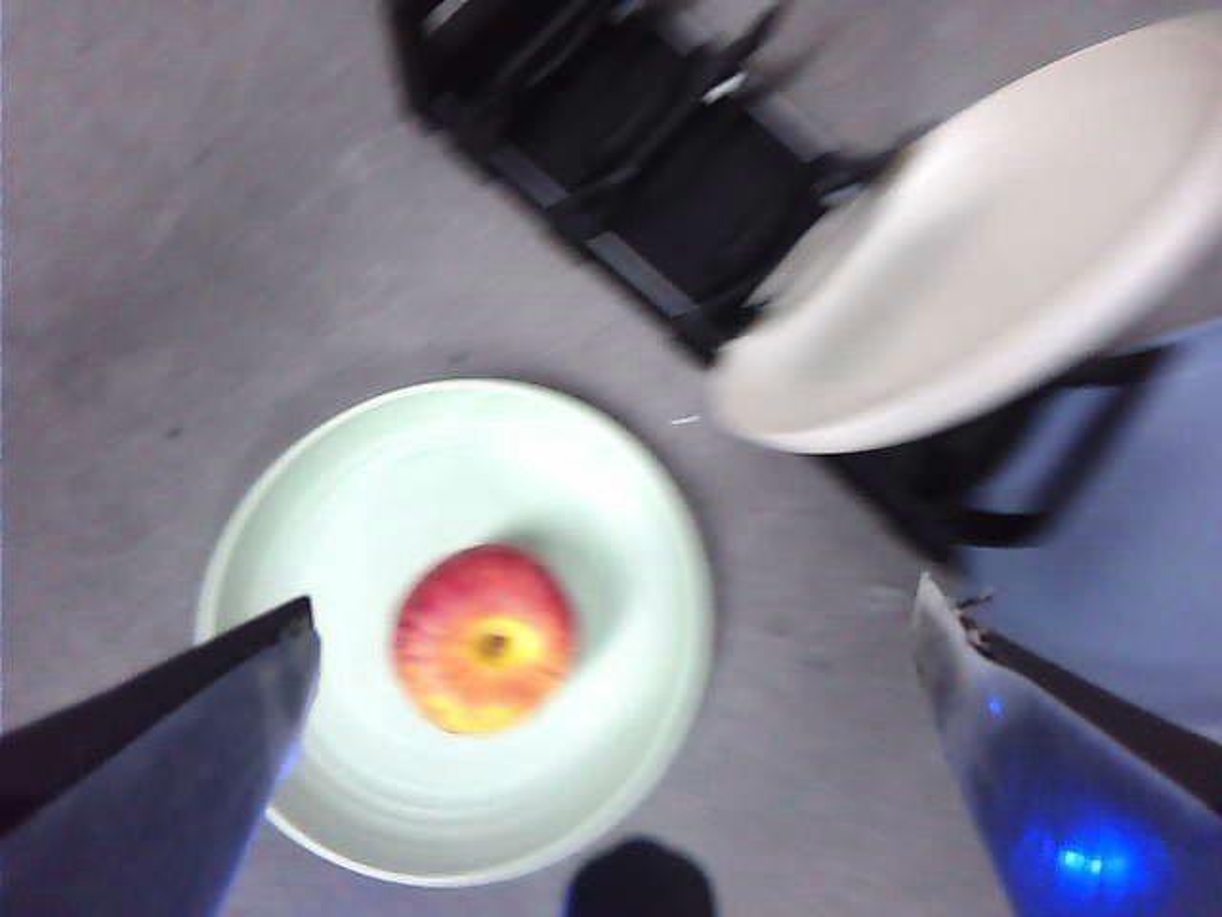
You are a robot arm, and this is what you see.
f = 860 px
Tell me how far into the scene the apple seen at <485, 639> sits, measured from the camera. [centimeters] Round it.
Roughly 31 centimeters.
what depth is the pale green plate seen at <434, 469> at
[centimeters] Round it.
The depth is 37 centimeters.
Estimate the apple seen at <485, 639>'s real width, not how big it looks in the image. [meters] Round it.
Somewhere near 0.06 meters.
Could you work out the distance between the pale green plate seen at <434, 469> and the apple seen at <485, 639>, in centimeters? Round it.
I'd say 10 centimeters.
